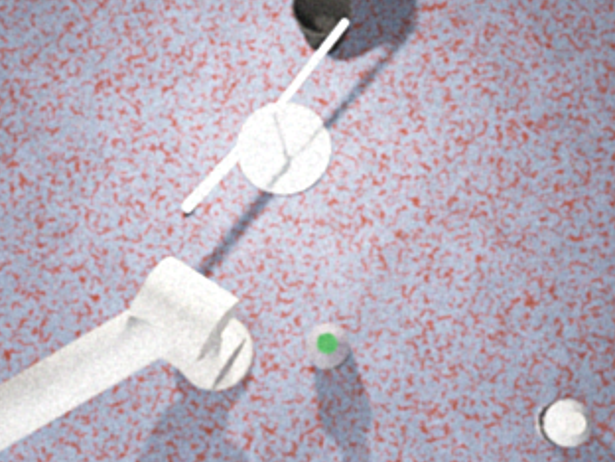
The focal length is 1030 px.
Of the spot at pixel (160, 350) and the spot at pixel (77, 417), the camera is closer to the spot at pixel (160, 350).
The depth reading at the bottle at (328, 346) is 1.44 m.
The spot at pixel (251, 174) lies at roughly 1.63 m from the camera.
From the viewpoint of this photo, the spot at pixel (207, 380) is 1.40 m away.
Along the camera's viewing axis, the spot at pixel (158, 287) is 1.18 m out.
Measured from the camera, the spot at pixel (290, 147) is 1.64 m away.
